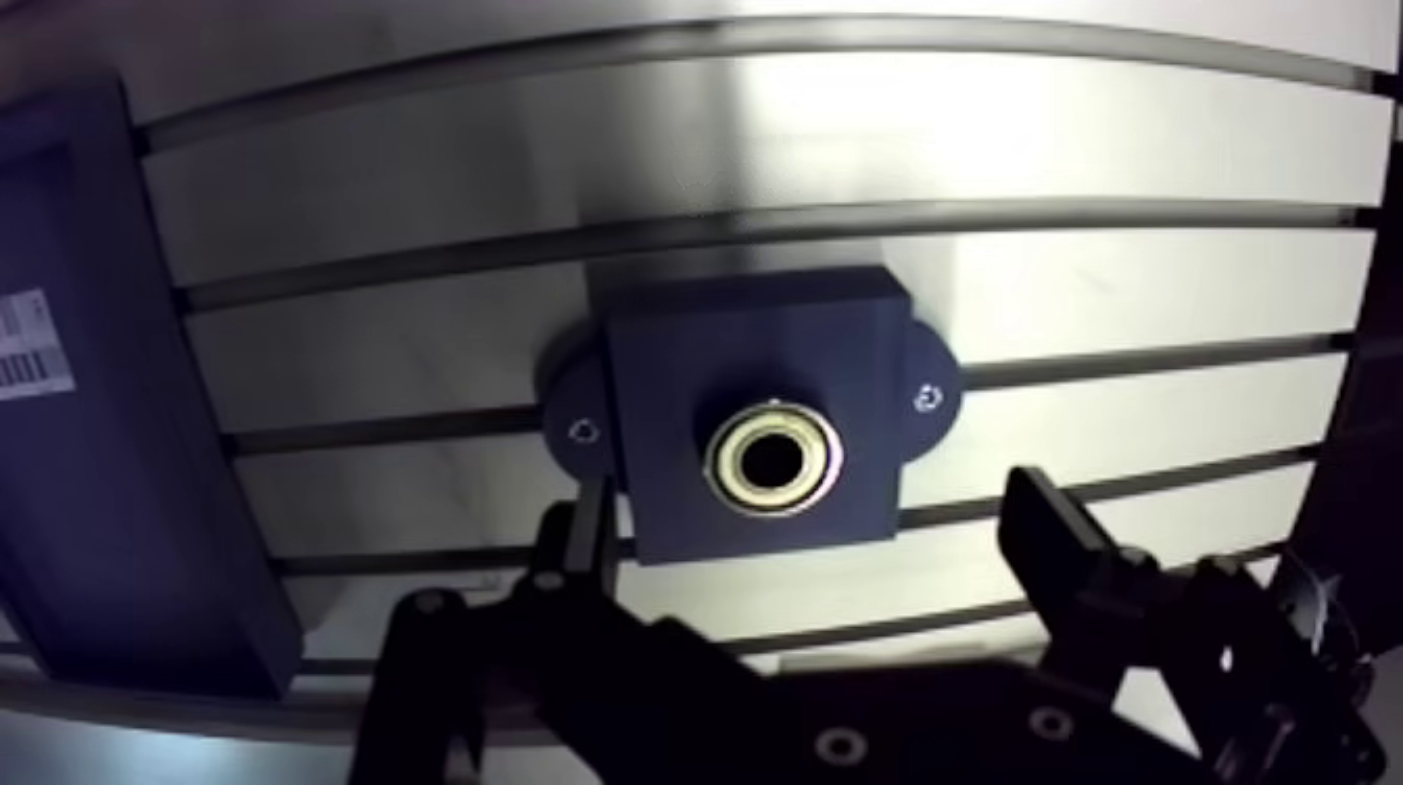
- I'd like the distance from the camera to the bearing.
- 19.5 cm
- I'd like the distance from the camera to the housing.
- 19.3 cm
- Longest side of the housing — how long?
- 11.8 cm
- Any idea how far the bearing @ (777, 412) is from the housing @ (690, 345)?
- 2.7 cm
